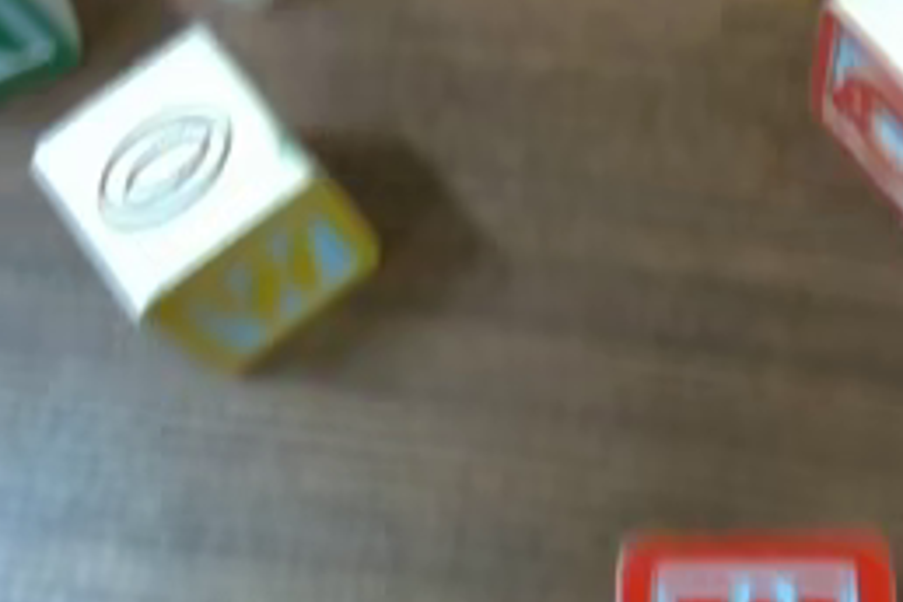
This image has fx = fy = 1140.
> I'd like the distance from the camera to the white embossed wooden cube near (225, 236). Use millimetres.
145 millimetres
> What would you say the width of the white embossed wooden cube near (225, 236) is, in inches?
1.2 inches
